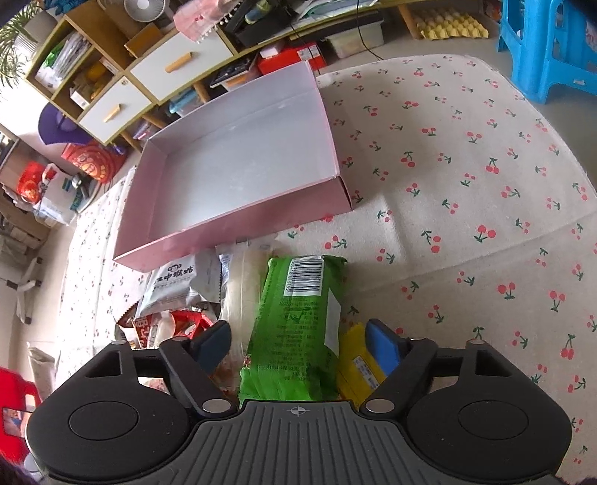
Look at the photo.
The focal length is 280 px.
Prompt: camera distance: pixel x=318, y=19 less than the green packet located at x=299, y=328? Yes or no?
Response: no

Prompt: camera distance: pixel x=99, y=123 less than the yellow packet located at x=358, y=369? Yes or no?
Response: no

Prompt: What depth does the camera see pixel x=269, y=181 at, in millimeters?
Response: Around 266 millimeters.

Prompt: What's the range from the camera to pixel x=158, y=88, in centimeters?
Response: The depth is 82.9 centimeters.

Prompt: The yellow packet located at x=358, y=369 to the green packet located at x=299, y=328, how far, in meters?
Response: Just about 0.047 meters.

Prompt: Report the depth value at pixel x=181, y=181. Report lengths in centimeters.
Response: Close to 32.5 centimeters.

